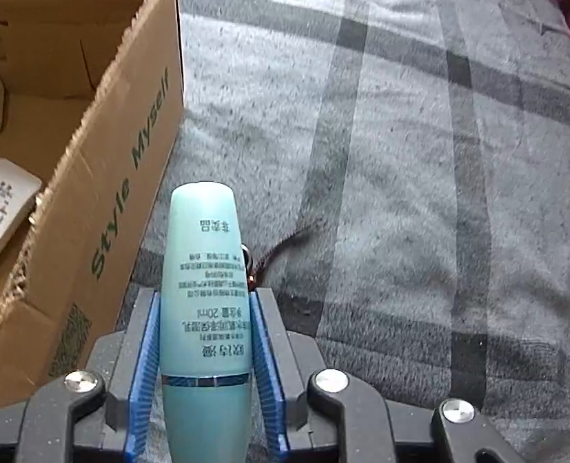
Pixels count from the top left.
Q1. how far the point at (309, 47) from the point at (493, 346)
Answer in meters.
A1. Roughly 0.293m.

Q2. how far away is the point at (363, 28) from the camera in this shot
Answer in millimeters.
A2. Roughly 396mm.

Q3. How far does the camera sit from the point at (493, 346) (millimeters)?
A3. Roughly 249mm.

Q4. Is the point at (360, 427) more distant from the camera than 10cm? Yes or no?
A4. No.

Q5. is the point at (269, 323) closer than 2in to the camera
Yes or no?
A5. No.

